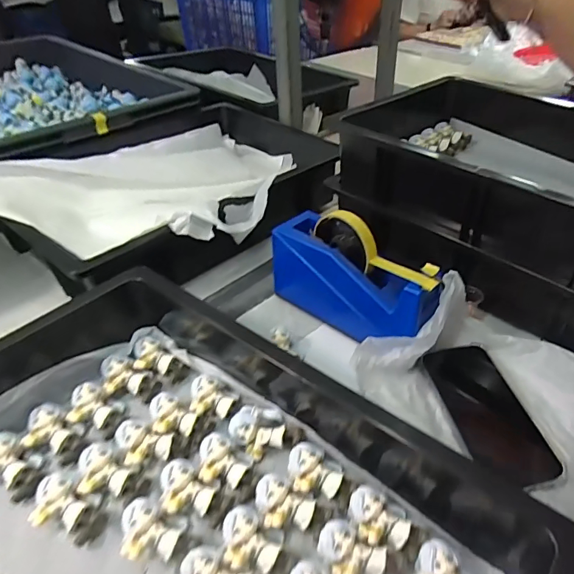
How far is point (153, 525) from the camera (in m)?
0.308
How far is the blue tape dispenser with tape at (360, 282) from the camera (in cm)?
49.9
